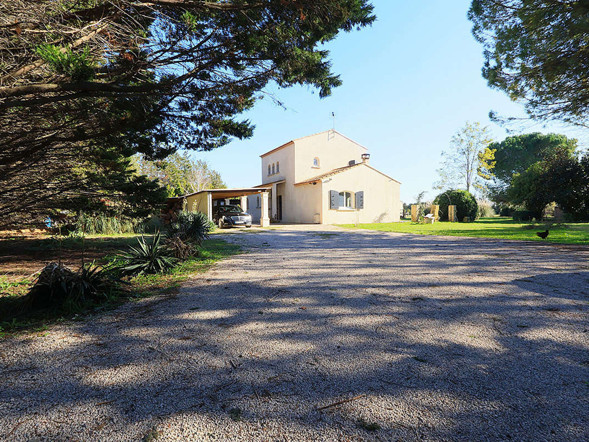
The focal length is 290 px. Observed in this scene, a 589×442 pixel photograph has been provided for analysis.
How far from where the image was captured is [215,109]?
22.8 ft

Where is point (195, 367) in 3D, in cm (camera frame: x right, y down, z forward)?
(-68, 101, 202)

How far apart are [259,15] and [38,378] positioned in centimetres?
538

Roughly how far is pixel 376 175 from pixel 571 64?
53.0ft

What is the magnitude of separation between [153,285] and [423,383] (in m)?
3.95

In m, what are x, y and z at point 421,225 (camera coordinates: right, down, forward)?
(8.14, 0.27, 18.60)

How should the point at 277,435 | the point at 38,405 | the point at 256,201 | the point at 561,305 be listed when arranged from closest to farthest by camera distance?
the point at 277,435, the point at 38,405, the point at 561,305, the point at 256,201

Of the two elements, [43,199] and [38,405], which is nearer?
[38,405]

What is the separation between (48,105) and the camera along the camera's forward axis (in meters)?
5.44

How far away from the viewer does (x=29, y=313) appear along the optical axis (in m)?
3.24

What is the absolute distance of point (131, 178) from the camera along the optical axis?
7.48m

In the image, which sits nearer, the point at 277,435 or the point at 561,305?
the point at 277,435

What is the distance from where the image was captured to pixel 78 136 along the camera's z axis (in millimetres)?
5707

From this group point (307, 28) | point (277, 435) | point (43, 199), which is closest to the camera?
point (277, 435)

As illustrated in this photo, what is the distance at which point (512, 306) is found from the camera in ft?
10.2

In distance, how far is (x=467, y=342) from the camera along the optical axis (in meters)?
2.31

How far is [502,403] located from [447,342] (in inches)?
29.9

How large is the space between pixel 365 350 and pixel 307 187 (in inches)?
782

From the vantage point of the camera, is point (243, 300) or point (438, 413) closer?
point (438, 413)

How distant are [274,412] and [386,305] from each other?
2.05 m

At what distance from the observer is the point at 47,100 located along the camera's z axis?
12.7ft

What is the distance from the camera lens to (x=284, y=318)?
2.91 meters

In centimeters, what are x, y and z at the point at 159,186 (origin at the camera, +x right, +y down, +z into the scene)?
(-341, -87, 745)
